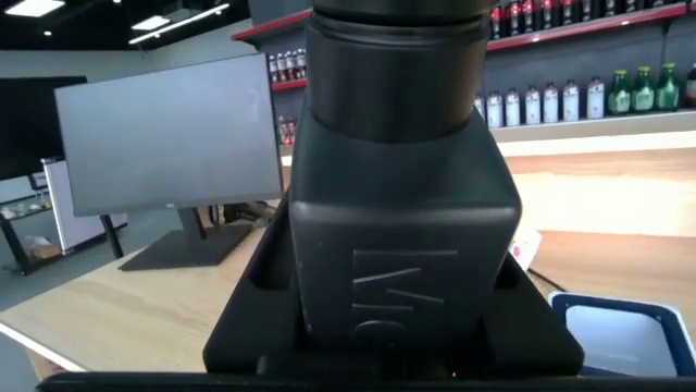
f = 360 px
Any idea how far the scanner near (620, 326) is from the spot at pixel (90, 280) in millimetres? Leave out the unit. 830
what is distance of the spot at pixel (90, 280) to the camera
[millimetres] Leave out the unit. 690
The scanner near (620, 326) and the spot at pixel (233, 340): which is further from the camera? scanner near (620, 326)
